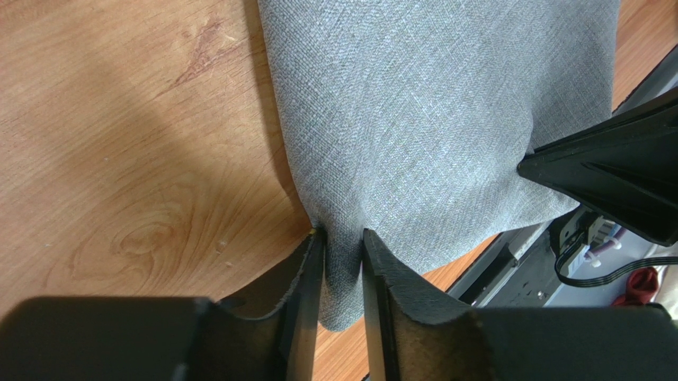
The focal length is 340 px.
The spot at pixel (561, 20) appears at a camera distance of 0.189 meters.
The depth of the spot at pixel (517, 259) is 0.281 meters.
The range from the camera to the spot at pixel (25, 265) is 0.097 meters.
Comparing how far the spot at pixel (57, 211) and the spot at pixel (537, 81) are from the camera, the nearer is the spot at pixel (57, 211).
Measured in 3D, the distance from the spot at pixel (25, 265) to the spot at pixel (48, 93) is 0.050 meters.
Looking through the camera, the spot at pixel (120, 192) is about 0.104 meters away.
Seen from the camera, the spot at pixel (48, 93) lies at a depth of 0.087 meters.
